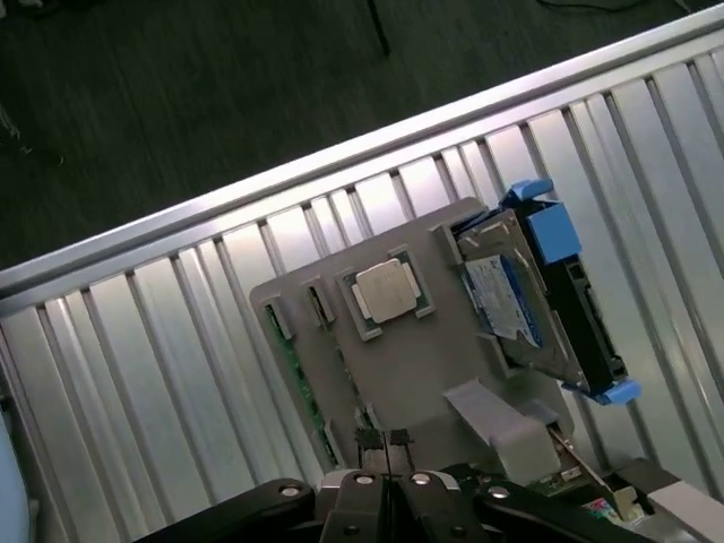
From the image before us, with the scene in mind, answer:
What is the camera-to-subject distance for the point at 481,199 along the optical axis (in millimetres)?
381

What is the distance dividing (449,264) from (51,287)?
332 millimetres

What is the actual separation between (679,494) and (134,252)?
452 millimetres

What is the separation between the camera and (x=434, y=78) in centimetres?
125.0

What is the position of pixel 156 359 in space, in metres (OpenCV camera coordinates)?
(-0.171, 0.069, 0.371)

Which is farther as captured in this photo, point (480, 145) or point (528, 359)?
point (480, 145)

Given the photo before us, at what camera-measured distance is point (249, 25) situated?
1.239m

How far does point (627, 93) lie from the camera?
15.26 inches

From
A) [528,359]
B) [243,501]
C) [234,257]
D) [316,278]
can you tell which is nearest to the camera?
[243,501]

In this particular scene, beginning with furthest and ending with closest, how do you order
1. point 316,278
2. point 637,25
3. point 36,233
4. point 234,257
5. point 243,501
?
1. point 637,25
2. point 36,233
3. point 234,257
4. point 316,278
5. point 243,501

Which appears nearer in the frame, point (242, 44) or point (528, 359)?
point (528, 359)

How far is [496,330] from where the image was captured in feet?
1.086

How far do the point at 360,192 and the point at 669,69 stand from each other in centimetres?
29.5

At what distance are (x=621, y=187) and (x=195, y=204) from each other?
0.368 meters

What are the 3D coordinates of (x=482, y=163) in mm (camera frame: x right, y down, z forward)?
(104, -98, 383)

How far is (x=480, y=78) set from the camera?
4.118 feet

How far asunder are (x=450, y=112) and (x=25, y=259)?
1282 millimetres

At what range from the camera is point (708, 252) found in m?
0.384

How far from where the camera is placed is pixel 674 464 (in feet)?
1.234

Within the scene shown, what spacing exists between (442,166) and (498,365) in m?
0.174

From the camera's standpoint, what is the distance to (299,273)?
36.9 centimetres

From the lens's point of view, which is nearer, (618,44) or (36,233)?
(618,44)

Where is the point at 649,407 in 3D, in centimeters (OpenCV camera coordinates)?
(24.7, 11.2, 37.7)
